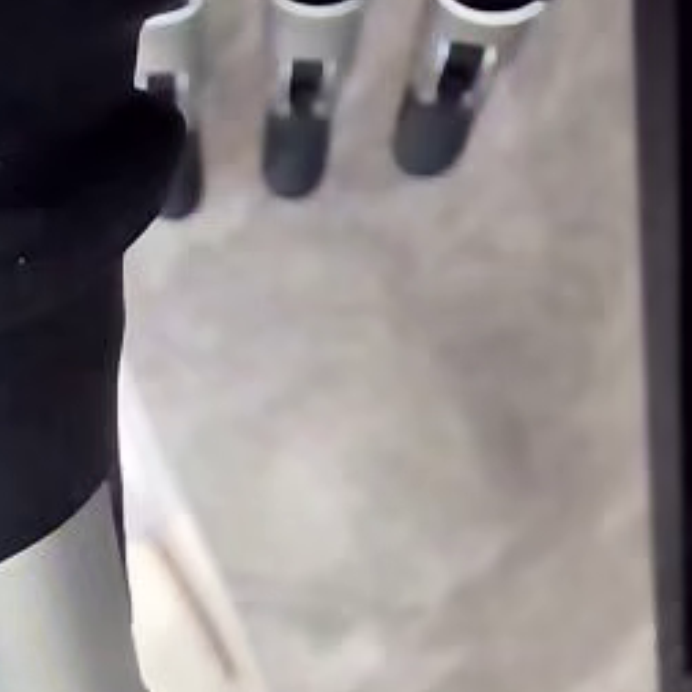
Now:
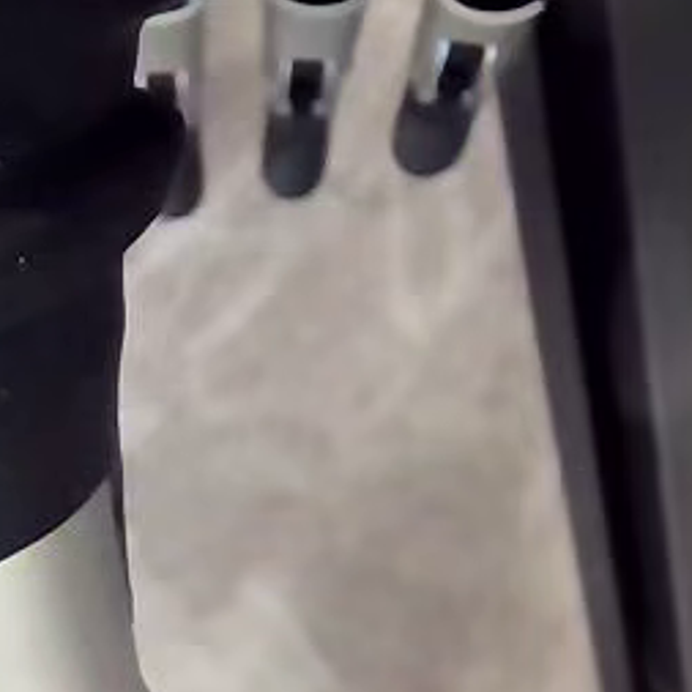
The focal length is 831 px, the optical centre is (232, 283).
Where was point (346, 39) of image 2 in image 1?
on the gripper
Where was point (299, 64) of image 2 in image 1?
on the gripper
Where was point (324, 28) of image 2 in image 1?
on the gripper
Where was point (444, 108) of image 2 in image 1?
on the gripper
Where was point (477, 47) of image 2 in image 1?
on the gripper
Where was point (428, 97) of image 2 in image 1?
on the gripper
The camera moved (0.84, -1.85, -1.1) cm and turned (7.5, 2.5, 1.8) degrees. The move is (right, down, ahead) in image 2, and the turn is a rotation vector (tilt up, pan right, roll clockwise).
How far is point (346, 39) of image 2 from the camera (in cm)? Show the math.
Same point in image 1: it moves with the camera, so can't triangulate
Depth by eye ≈ 15.8 cm
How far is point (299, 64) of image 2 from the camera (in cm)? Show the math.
Same point in image 1: it moves with the camera, so can't triangulate
Depth by eye ≈ 16.3 cm
